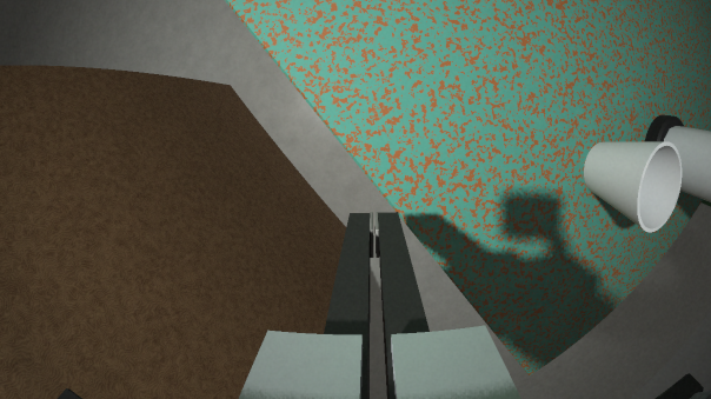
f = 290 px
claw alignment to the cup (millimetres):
right: 185, then up: 23
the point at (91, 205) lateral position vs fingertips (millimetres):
left: 390
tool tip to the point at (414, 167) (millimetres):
82
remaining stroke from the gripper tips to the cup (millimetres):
16
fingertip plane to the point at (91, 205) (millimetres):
112
